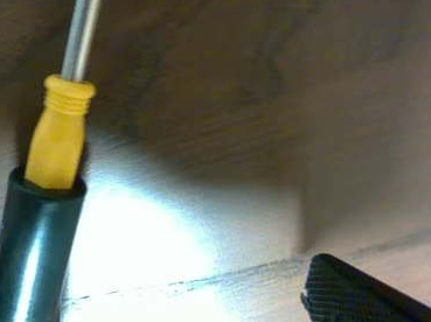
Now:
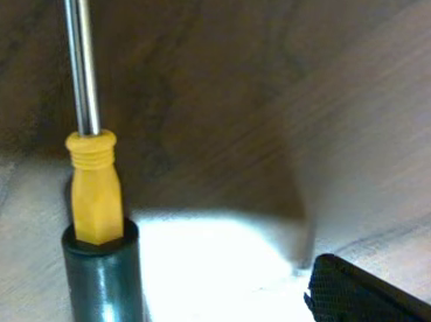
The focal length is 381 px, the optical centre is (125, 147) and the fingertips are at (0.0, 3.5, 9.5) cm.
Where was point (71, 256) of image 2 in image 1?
[15, 193]
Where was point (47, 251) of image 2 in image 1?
out of view
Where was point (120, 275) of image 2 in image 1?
[57, 224]
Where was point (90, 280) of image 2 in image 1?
[27, 221]
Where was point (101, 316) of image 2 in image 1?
[25, 260]
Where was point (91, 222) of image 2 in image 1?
[45, 165]
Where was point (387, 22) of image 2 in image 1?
[365, 69]
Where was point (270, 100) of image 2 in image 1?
[245, 107]
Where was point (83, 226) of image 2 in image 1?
[36, 167]
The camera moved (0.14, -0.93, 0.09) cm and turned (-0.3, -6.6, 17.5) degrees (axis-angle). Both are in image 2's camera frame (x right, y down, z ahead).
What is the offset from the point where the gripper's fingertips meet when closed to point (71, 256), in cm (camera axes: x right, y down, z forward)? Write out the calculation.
Same point in image 1: (15, 193)
Lens distortion: small
Without the rotation = (15, 193) rotated by (0.3, 6.6, -17.5) degrees = (79, 214)
Parallax in y = 214 − 256 = -42 px
Pixels from centre = 214 − 147 = 67 px
Depth = (focal length × move down − pixels from centre × move ahead) / parallax = (381 × (-0.93) − 67 × 0.09) / (-42) = (-354.33 − 6.03) / (-42) = -360.36 / (-42) = 8.6 cm
Right of the camera = (x − centre x) × depth / focal length = (71 − 125) × 8.6 / 381 = -1.2 cm
Down from the camera = (y − centre y) × depth / focal length = (256 − 147) × 8.6 / 381 = 2.5 cm
Offset = (right, down, depth) − fingertips = (-1.2, 2.5, 8.6) − (0.0, 3.5, 9.5) = (-1.2, -1.0, -0.9) cm
Between the fingers? maybe
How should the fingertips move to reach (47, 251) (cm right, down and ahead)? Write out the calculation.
Same point in image 1: out of view, so can't triangulate
Estimated depth ≈ 10.1 cm
Right of the camera = (x − centre x) × depth / focal length = (47 − 125) × 10.1 / 381 = -2.1 cm
Down from the camera = (y − centre y) × depth / focal length = (251 − 147) × 10.1 / 381 = 2.8 cm
Offset = (right, down, depth) − fingertips = (-2.1, 2.8, 10.1) − (0.0, 3.5, 9.5) = (-2.1, -0.7, 0.6) cm
Between the fingers? maybe
